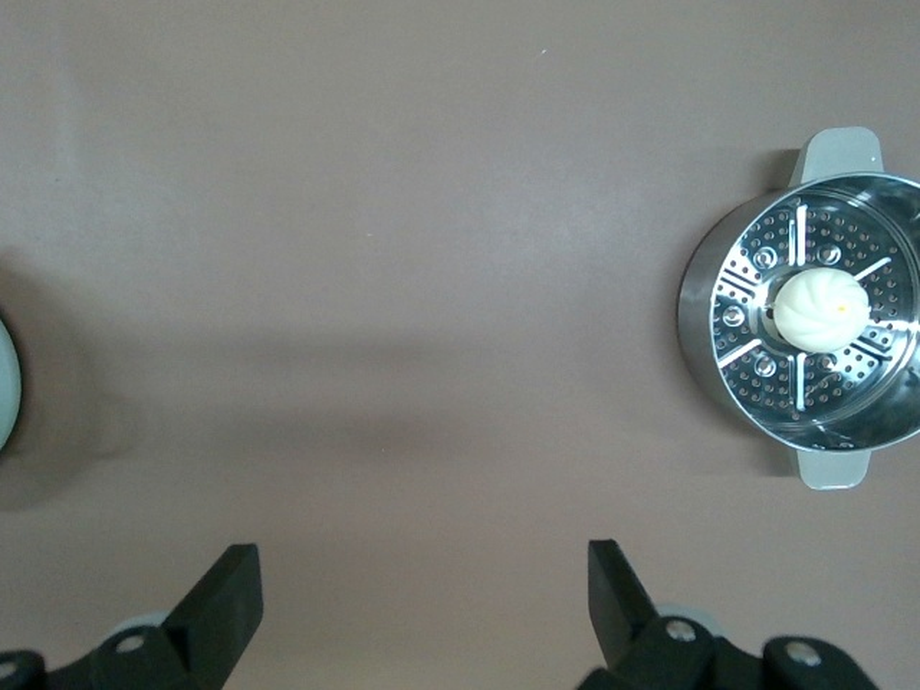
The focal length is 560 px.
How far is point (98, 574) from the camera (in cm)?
58.5
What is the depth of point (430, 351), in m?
0.546
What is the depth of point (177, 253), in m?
0.541
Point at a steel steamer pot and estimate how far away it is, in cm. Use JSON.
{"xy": [751, 352], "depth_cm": 54.2}
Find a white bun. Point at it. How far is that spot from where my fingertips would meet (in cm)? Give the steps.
Where the fingertips would meet: pixel (426, 549), depth ≈ 16.4 cm
White bun: pixel (820, 305), depth ≈ 49.1 cm
Forward = object depth - fingertip depth = 49.1 - 16.4 = 32.7 cm
Right of the fingertips ≈ 32.8 cm
Down from the fingertips ≈ -9.7 cm
Distance = √(forward² + right² + down²) = √(32.7² + 32.8² + (-9.7)²) = 47.3 cm
